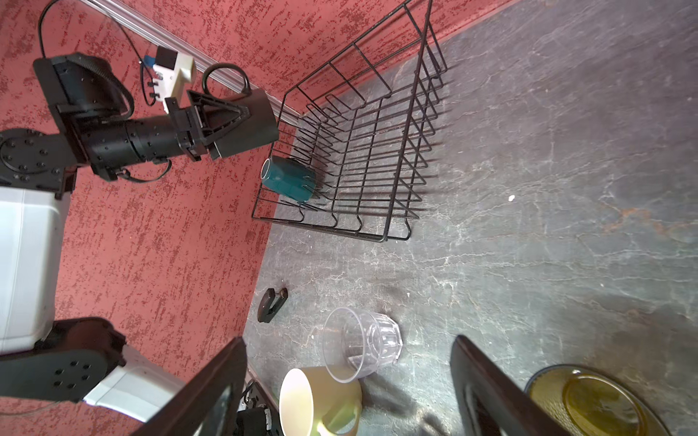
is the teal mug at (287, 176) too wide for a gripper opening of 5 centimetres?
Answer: Yes.
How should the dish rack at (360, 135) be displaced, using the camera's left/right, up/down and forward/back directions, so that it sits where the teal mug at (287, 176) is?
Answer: Left 16.4 centimetres, down 8.7 centimetres, back 0.4 centimetres.
